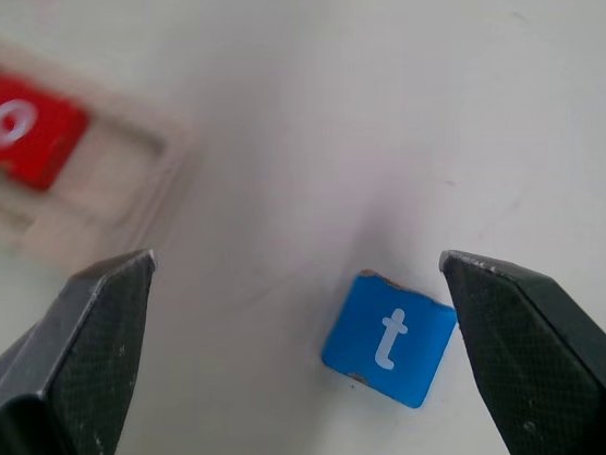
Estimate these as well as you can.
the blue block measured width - 2.9 cm
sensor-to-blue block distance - 11.9 cm
